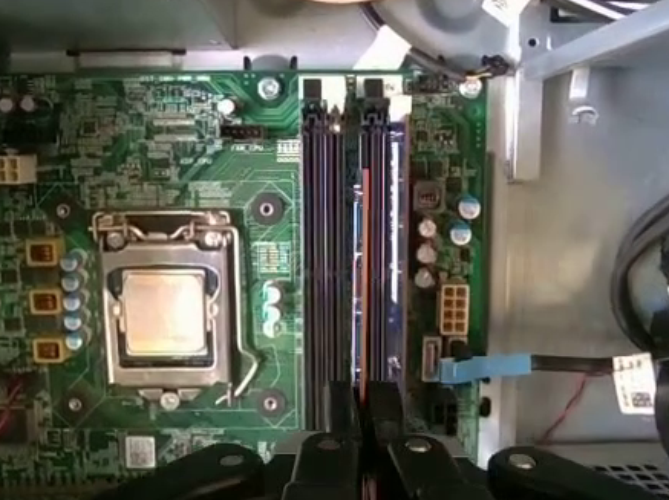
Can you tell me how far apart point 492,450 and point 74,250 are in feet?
0.602

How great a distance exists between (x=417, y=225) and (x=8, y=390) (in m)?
0.167

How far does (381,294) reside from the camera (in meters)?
0.206

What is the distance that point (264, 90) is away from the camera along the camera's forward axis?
215 millimetres

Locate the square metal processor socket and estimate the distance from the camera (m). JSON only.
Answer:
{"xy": [166, 309], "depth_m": 0.221}

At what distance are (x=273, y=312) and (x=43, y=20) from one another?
12.1 cm

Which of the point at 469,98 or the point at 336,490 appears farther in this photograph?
the point at 469,98

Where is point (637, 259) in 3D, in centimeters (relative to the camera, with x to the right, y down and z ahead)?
(11.8, 0.3, 23.8)

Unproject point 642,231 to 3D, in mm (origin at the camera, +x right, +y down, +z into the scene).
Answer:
(120, -7, 238)

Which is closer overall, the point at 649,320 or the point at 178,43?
the point at 178,43

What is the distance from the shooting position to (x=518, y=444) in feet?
0.840

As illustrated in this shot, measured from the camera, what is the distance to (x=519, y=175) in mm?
228

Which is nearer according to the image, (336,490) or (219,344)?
(336,490)

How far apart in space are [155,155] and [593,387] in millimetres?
198

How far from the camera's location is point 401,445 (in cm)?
12.2

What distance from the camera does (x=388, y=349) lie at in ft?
0.672

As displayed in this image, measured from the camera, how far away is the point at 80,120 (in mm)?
214

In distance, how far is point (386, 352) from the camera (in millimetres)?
206

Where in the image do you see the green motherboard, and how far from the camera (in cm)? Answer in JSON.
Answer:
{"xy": [207, 158], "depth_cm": 21.8}
